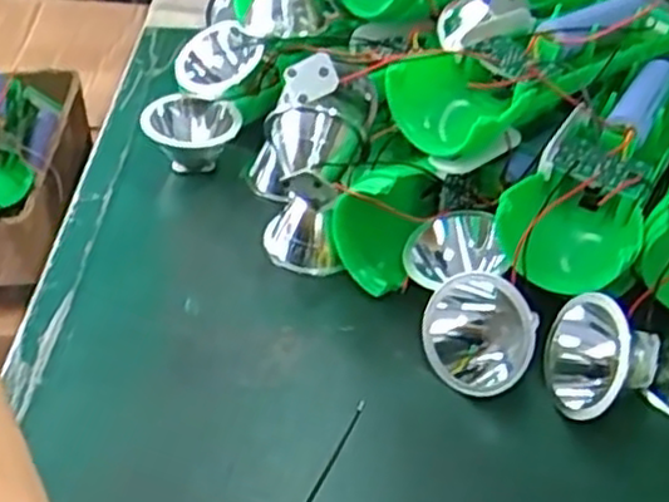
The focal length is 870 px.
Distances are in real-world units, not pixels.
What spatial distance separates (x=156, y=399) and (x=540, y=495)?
13.5 cm

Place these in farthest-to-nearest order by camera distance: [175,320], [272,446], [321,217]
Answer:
[321,217] > [175,320] > [272,446]

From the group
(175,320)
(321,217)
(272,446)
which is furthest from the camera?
(321,217)

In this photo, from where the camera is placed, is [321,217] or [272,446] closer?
[272,446]

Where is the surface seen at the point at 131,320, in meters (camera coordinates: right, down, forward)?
(-0.078, 0.027, 0.337)

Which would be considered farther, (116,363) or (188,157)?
(188,157)

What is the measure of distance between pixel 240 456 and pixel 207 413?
2.2 centimetres

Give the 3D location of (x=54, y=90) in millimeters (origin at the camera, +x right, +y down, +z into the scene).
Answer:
(-231, -132, 727)

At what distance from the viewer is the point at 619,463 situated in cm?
29.9

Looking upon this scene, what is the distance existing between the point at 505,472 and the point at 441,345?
4.8 centimetres

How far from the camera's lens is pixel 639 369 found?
30.0cm

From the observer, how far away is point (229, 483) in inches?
11.10

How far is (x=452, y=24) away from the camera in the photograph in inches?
15.59

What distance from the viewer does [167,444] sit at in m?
0.291

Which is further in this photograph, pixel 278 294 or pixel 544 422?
pixel 278 294

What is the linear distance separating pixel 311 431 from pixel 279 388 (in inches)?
0.91

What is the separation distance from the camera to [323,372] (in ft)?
1.056

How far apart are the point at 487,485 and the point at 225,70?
23.4 cm

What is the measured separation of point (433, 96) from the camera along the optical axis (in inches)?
14.10

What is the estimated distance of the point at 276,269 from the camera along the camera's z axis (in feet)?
1.195

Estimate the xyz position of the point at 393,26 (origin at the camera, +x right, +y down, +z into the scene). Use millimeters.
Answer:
(28, -106, 410)

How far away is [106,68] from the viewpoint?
2.925 feet

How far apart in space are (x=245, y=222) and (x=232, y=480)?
0.138 meters
